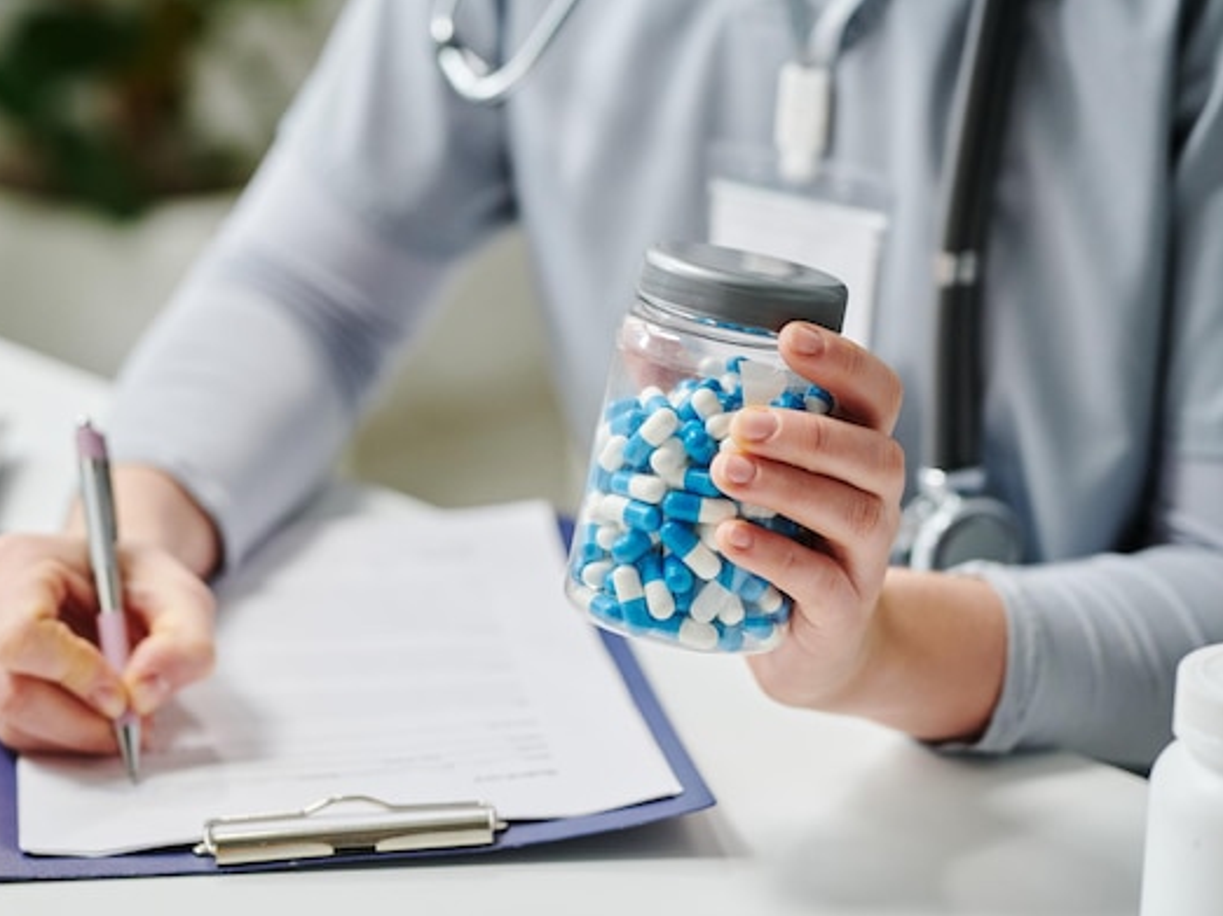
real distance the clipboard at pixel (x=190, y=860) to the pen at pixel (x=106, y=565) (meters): 0.133
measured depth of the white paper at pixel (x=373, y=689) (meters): 0.992
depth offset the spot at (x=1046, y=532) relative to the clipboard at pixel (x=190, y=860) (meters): 0.216
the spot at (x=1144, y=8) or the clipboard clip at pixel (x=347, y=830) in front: clipboard clip at pixel (x=347, y=830)
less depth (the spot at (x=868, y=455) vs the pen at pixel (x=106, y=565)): spot at (x=868, y=455)
